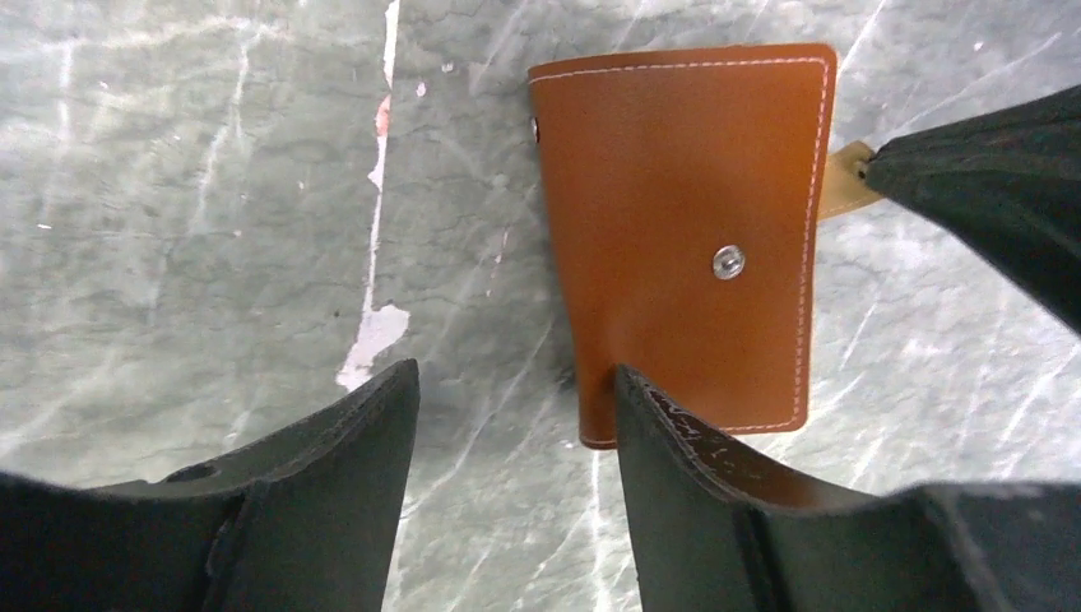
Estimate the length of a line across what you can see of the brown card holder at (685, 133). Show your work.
Actual span ~ 7.0 cm
Edge pixels: (555, 256), (814, 231)
Span in the image = sqrt((814 - 555)**2 + (256 - 231)**2) = 260 px
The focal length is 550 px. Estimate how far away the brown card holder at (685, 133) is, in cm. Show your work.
Distance = focal length * actual span / span in the image = 550 * 7.0 / 260 = 14.8 cm
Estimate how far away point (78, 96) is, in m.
0.119
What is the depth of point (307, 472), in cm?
7.7
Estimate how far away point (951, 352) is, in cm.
25.1
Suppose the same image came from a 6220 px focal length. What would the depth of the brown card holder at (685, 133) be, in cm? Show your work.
Distance = focal length * actual span / span in the image = 6220 * 7.0 / 260 = 167.5 cm
